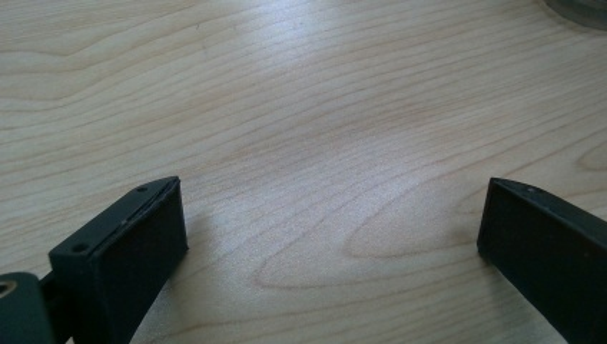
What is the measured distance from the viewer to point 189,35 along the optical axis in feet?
0.453

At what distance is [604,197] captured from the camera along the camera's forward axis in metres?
0.104

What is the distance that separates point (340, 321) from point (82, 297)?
6.3 cm

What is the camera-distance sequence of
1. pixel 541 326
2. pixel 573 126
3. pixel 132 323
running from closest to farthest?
pixel 132 323
pixel 541 326
pixel 573 126

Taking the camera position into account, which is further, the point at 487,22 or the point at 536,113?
the point at 487,22

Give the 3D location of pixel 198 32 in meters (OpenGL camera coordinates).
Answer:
(-0.047, 0.063, -0.139)

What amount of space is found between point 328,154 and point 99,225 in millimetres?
73

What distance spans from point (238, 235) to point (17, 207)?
0.245ft

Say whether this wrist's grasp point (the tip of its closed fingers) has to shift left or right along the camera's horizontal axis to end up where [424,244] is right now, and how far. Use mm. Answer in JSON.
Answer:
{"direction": "right", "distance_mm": 28}

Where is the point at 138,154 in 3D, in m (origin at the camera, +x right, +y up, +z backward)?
(-0.060, 0.006, -0.111)

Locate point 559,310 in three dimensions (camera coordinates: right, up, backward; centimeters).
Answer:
(5.2, -2.8, -6.2)

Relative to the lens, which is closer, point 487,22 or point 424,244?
point 424,244

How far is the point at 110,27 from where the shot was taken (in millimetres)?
140

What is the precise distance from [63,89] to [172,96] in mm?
45

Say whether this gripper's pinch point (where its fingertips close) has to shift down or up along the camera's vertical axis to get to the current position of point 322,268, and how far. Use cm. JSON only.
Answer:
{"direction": "down", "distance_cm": 2.2}

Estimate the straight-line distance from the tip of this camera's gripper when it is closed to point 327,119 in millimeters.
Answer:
28

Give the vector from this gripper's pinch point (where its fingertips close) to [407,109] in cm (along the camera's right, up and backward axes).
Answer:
(3.1, 3.2, -0.7)

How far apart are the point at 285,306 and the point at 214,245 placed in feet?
0.094

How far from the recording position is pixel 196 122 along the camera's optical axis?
4.62 inches

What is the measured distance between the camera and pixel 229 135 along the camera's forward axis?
11.5cm

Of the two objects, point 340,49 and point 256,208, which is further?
point 340,49

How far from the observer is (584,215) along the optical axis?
6.3cm

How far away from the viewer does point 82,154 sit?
111 mm

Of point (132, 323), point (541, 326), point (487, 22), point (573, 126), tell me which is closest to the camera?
point (132, 323)

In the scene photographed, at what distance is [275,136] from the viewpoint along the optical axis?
0.115 metres

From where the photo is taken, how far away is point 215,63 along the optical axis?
130mm

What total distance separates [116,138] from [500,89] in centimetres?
15.1
